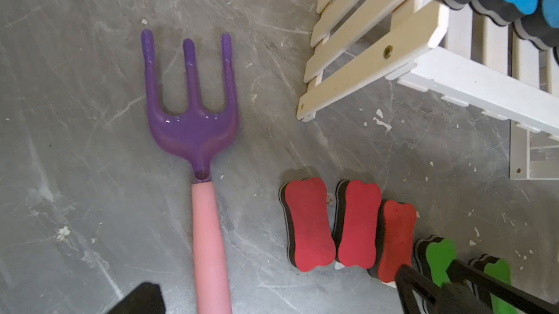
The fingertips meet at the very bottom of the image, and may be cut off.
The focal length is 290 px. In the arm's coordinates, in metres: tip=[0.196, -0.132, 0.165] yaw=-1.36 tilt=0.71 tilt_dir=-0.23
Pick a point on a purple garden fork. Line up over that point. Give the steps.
Purple garden fork: pixel (207, 243)
Spot straight below the gripper: (229, 230)
Gap right in the picture ≈ -0.019 m
Gap up in the picture ≈ -0.006 m
Picture right, in the arm's axes = (cos(yaw), sin(yaw)) = (cos(-1.36), sin(-1.36)) = (0.209, -0.978)
Picture up, in the arm's axes = (-sin(yaw), cos(yaw)) = (0.978, 0.209)
Move = gap right × picture right + gap up × picture up = -0.019 × (0.209, -0.978) + (-0.006) × (0.978, 0.209) = (-0.010, 0.017) m
Target = tip + move = (0.196, -0.132) + (-0.010, 0.017) = (0.186, -0.115) m
Distance to move = √((-0.010)² + 0.017²) = 0.01972 m
Lined up before the move (within 0.02 m)? 0.01972 < 0.02, so yes
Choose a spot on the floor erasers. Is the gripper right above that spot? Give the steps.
Floor erasers: pixel (357, 224)
Spot straight below the gripper: (229, 230)
Gap right in the picture ≈ 0.111 m
Gap up in the picture ≈ 0.001 m
Picture right, in the arm's axes = (cos(yaw), sin(yaw)) = (cos(-1.36), sin(-1.36)) = (0.209, -0.978)
Picture up, in the arm's axes = (-sin(yaw), cos(yaw)) = (0.978, 0.209)
Move = gap right × picture right + gap up × picture up = 0.111 × (0.209, -0.978) + 0.001 × (0.978, 0.209) = (0.024, -0.108) m
Target = tip + move = (0.196, -0.132) + (0.024, -0.108) = (0.220, -0.240) m
Distance to move = √(0.024² + (-0.108)²) = 0.111 m
Lined up (within 0.02 m)? 0.111 ≥ 0.02, so no
